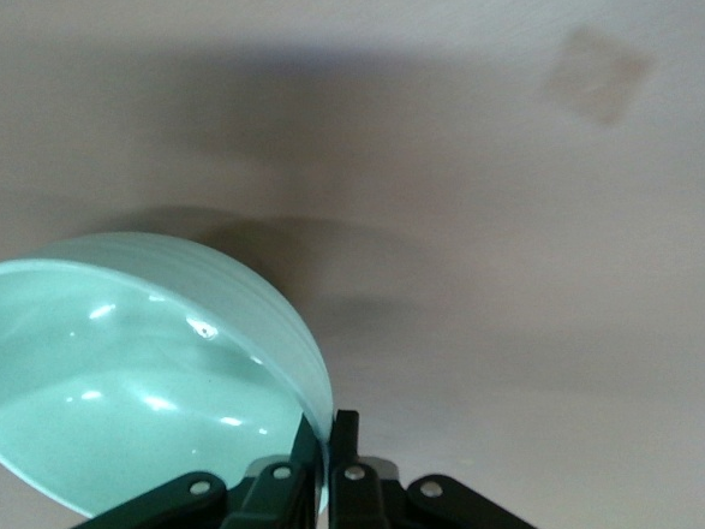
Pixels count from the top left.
Say the depth of the point at (670, 132). I need it in inches. Roughly is fine. The camera is separated from the point at (670, 132) by 6 in.
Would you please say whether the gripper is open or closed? Closed on the bowl's rim
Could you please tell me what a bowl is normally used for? A bowl is normally used for holding or serving food.
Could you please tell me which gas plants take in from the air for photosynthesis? Carbon dioxide
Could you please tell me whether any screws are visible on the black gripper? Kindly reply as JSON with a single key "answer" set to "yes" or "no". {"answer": "yes"}
